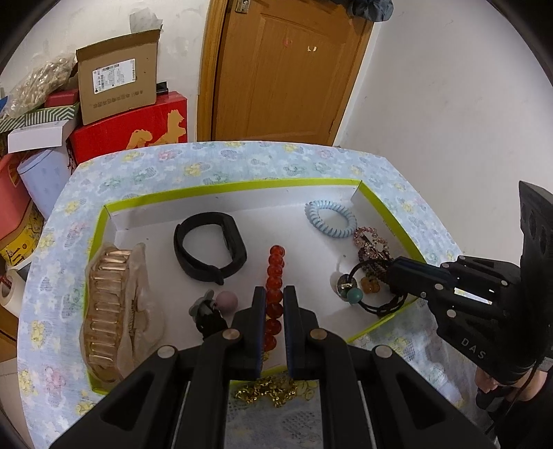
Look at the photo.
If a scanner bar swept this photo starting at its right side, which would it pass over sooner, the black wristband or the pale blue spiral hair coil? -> The pale blue spiral hair coil.
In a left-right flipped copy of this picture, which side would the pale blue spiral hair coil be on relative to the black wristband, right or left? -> Left.
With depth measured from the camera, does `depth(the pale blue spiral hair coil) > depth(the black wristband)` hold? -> Yes.
